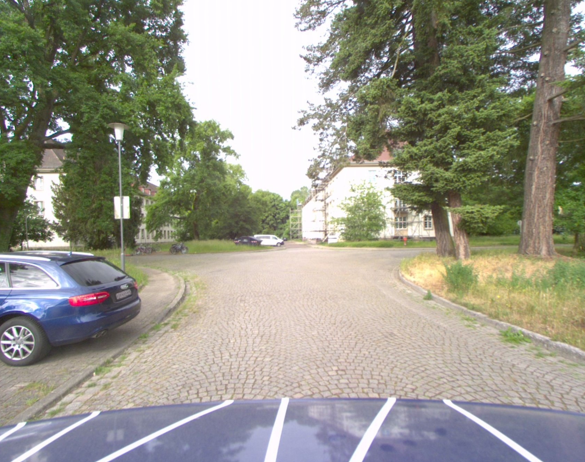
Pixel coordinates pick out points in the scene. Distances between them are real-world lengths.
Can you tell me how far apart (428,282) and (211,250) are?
27.9 meters

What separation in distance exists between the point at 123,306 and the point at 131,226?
3708 cm

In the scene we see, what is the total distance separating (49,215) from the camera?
146ft

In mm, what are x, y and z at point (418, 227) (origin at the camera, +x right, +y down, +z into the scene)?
(18733, -521, 47733)

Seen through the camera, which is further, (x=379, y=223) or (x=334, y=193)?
(x=334, y=193)

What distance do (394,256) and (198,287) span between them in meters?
16.5

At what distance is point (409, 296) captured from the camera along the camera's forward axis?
8.87m

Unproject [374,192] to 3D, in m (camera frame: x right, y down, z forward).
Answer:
(10.58, -4.92, 41.35)

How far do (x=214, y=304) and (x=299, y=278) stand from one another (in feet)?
14.8

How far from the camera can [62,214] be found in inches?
1414

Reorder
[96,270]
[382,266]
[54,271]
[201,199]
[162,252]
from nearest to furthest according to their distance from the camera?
[54,271], [96,270], [382,266], [162,252], [201,199]

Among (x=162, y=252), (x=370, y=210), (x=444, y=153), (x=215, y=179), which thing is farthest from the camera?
(x=215, y=179)

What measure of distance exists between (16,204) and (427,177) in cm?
2227

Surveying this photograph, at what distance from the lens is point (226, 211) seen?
6679 centimetres

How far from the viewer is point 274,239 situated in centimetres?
5282

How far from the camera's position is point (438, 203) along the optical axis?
1290 cm

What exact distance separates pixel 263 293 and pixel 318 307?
2.52 meters

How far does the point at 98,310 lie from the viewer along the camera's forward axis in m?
4.32

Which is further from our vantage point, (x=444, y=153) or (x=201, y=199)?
(x=201, y=199)

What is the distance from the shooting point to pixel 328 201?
62141 millimetres

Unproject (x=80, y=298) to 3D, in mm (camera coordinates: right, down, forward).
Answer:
(-2775, 886, 4028)

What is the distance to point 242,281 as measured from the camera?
38.9ft

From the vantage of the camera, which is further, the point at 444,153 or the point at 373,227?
the point at 373,227
